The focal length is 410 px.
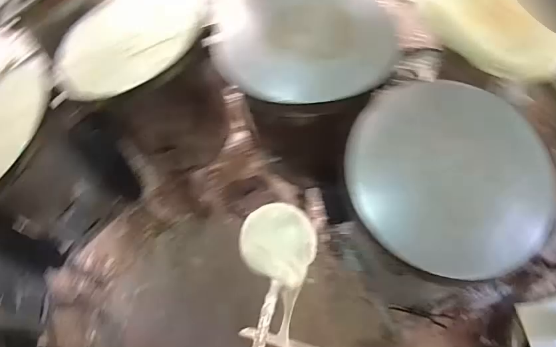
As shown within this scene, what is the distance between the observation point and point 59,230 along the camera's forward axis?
1137mm

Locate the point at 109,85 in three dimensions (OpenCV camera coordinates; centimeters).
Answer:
(-39.1, -20.9, 87.4)

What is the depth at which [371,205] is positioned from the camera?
684 mm

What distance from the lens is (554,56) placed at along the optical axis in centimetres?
75.5

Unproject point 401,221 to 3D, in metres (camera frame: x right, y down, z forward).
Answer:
(0.208, 0.079, 0.665)

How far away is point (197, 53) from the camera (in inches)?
36.83

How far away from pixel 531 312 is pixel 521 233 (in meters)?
0.393

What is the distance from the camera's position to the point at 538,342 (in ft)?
2.707

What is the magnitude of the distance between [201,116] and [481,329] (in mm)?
968

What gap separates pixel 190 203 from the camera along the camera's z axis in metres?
1.595

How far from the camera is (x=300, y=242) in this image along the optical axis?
0.557 meters

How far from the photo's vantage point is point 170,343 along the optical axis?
1.380 metres

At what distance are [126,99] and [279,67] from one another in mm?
417

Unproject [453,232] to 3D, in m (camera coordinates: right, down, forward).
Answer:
(0.298, 0.097, 0.647)

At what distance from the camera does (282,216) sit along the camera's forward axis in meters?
0.570
